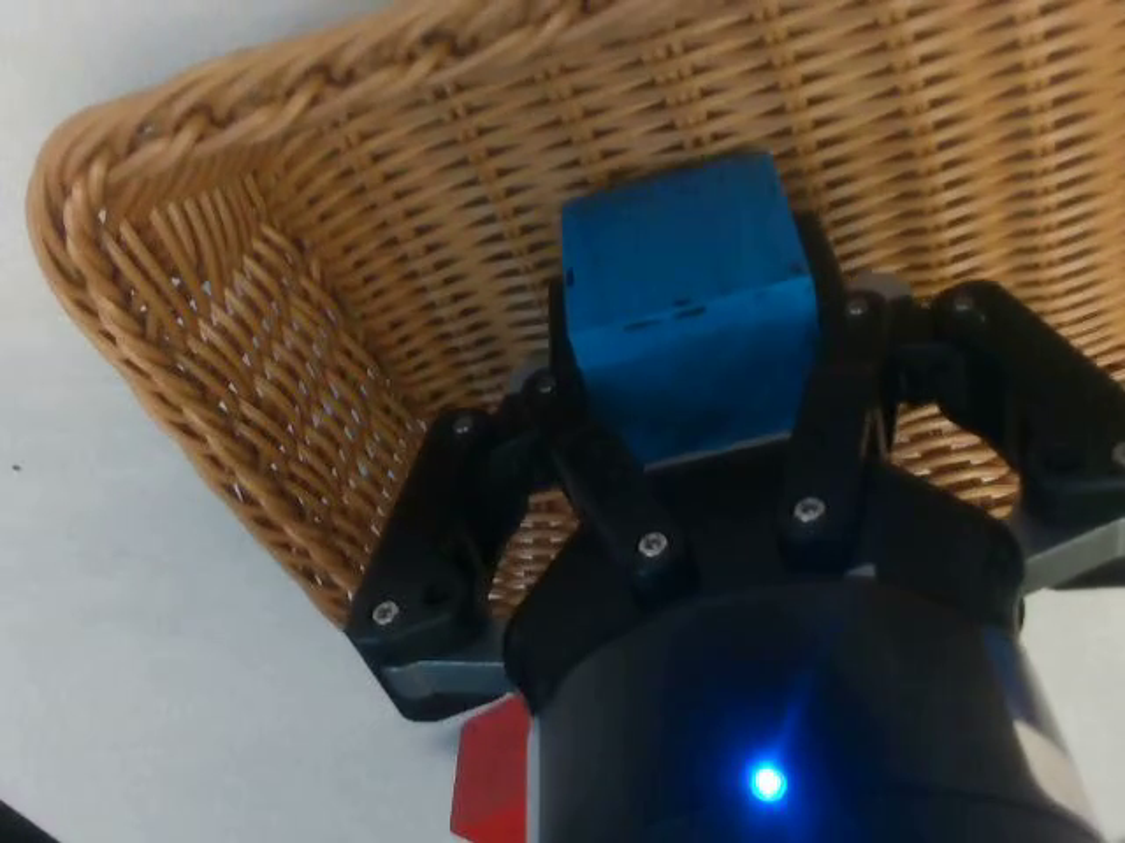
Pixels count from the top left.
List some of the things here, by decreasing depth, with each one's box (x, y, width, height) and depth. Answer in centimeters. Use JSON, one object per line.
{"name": "red block", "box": [450, 695, 81, 148], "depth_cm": 42.4}
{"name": "brown wicker basket", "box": [28, 0, 1097, 620], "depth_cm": 27.4}

